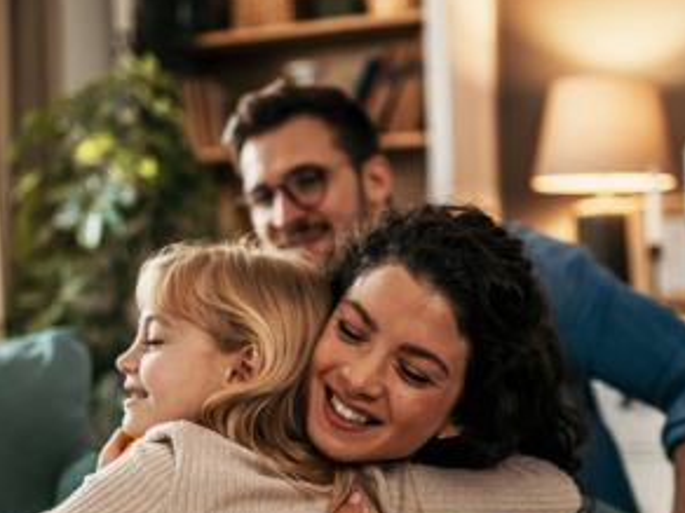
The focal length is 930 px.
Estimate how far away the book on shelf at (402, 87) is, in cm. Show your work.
Edges: (405, 58), (400, 131)
Physical size ≈ 23.5 cm
Size in the image = √((405 - 400)² + (131 - 58)²) = 73 px
Distance from the camera = focal length · physical size / size in the image = 930 · 23.5 / 73 = 299.4 cm
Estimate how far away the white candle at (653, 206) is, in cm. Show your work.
Edges: (653, 165), (653, 247)
Physical size ≈ 21.9 cm
Size in the image = 247 - 165 = 82 px
Distance from the camera = focal length · physical size / size in the image = 930 · 21.9 / 82 = 248.4 cm
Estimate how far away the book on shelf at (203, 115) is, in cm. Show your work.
Edges: (201, 78), (205, 162)
Physical size ≈ 28.7 cm
Size in the image = √((205 - 201)² + (162 - 78)²) = 84 px
Distance from the camera = focal length · physical size / size in the image = 930 · 28.7 / 84 = 317.8 cm
